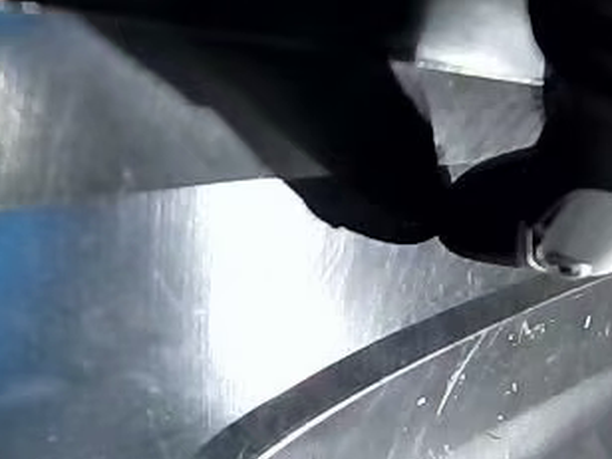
**Question:** what depth is the spot at <279, 322> at
**Answer:** 9.0 cm

**Question:** Let me know the depth of the spot at <491, 306>.
**Answer:** 12.1 cm

**Question:** Distance of the spot at <378, 322> from the lens?
**Answer:** 10.1 cm

